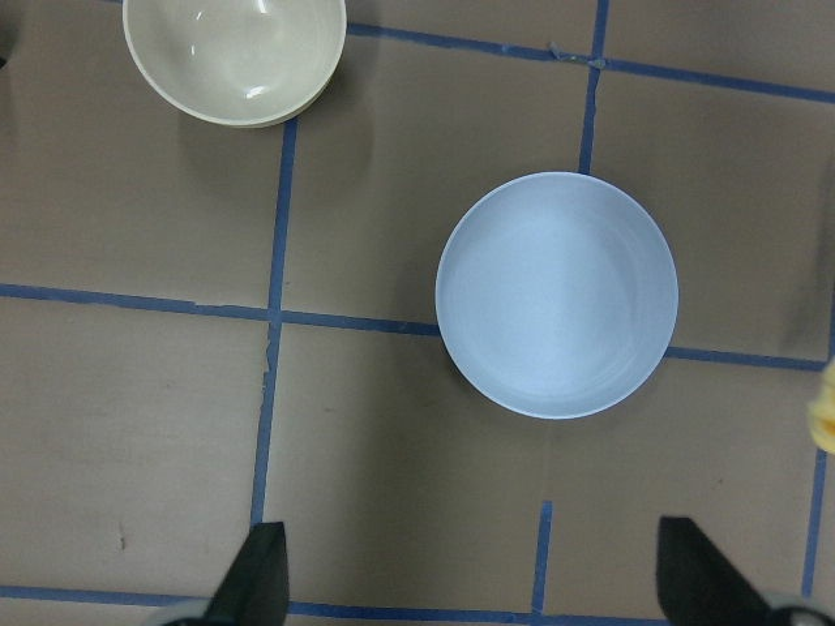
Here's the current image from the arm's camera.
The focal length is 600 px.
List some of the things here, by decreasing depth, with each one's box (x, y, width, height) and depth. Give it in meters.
white bowl: [436, 172, 242, 247]; 0.523 m
white bowl: [123, 0, 224, 128]; 0.492 m

